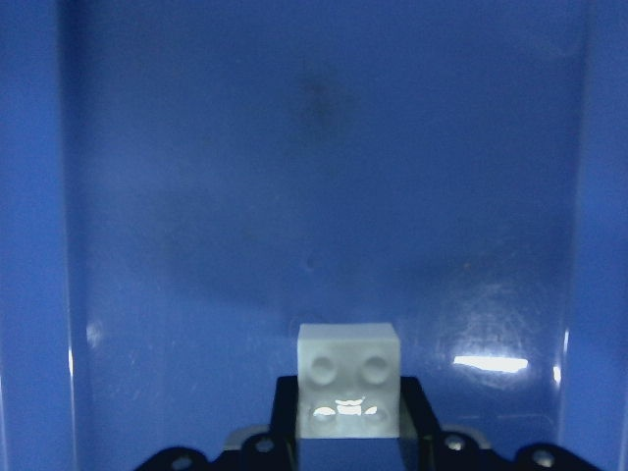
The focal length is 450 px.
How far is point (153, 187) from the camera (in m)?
0.198
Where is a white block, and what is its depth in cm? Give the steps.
Location: (349, 380)
Opposite edges: (348, 324), (348, 437)
Apparent span = 437 - 324 = 113 px
True span ≈ 3.6 cm
Depth = focal length · true span / apparent span = 450 · 3.6 / 113 = 14.3 cm
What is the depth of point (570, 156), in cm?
18.4
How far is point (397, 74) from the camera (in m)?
0.186
